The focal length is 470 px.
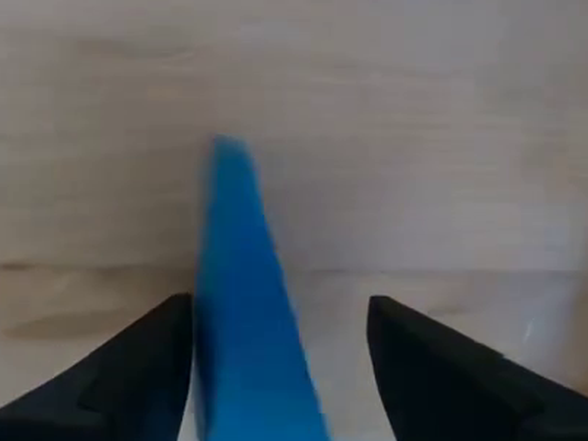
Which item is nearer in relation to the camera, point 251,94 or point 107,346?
point 107,346

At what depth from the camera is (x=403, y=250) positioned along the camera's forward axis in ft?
0.39

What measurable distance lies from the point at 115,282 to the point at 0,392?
3.7 centimetres

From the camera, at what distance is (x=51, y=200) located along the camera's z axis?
0.09 meters

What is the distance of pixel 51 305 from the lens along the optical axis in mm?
99

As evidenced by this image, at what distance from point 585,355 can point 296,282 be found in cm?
9.0

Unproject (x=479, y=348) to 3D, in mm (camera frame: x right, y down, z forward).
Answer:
(29, 20, 79)

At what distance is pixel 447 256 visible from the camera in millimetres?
121

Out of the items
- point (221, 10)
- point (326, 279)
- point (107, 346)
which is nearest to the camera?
point (107, 346)

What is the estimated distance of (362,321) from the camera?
0.393 feet

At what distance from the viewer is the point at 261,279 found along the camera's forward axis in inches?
3.60

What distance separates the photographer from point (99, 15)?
0.290 ft

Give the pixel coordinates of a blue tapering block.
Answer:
(244, 320)

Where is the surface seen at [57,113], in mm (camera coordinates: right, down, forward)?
(-47, -21, 90)

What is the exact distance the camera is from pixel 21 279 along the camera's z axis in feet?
0.31

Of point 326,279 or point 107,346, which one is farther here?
point 326,279

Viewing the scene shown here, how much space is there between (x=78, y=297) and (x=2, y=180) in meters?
0.03

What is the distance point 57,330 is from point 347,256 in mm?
69
